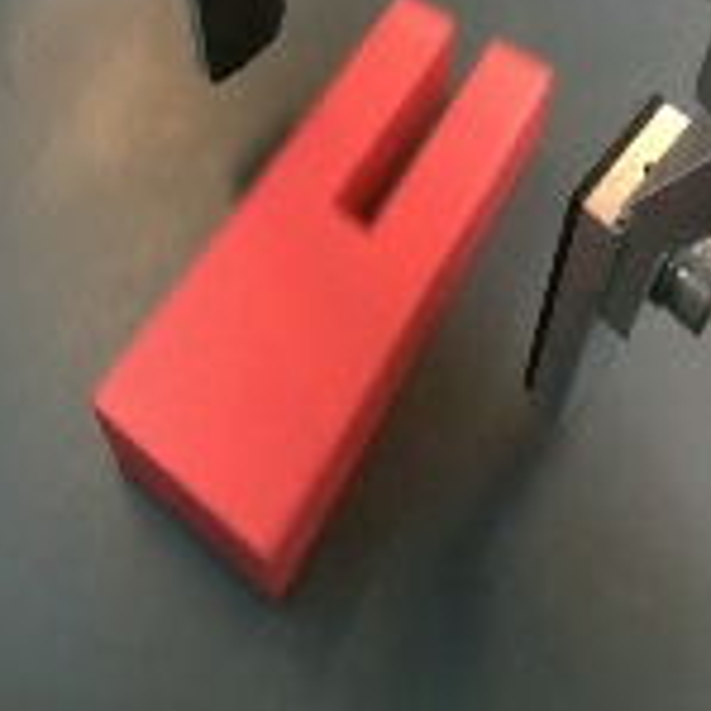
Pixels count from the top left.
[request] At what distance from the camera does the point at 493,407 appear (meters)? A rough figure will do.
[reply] Roughly 0.14 meters.
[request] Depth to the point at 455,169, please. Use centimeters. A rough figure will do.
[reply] Roughly 15 centimeters.
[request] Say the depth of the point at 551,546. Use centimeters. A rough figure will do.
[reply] Roughly 13 centimeters.
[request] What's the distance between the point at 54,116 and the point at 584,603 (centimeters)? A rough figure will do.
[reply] Roughly 15 centimeters.
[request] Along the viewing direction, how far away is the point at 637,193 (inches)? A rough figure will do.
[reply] Roughly 4 inches.
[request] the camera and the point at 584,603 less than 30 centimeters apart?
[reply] Yes.
